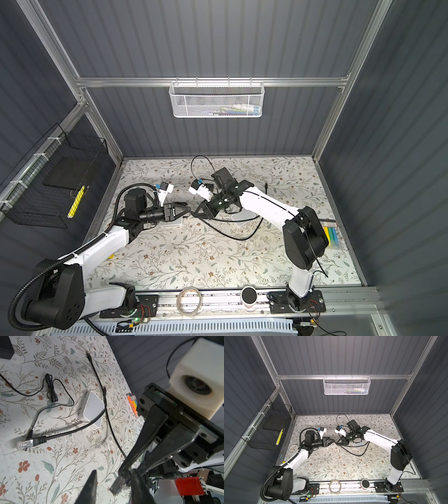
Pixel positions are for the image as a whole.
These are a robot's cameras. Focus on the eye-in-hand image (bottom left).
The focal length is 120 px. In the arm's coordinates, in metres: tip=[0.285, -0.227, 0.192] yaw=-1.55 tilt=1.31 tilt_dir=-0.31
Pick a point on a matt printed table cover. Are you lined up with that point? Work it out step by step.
Matt printed table cover: at (2, 413)
Where the gripper would land if it went straight down: (24, 494)
Gap right in the image: about -0.080 m
Gap up in the image: about 0.100 m
Image right, in the arm's axes = (cos(yaw), sin(yaw)) = (cos(-1.55), sin(-1.55)) = (0.021, -1.000)
Image up, in the arm's axes = (-sin(yaw), cos(yaw)) = (1.000, 0.021)
Move = gap right * image right + gap up * image up = -0.080 * (0.021, -1.000) + 0.100 * (1.000, 0.021) = (0.098, 0.082) m
New position = tip + move = (0.285, -0.227) + (0.098, 0.082) = (0.383, -0.145) m
Distance to move = sqrt(0.098^2 + 0.082^2) = 0.128 m
Lined up (within 0.02 m)? 0.128 >= 0.02, so no
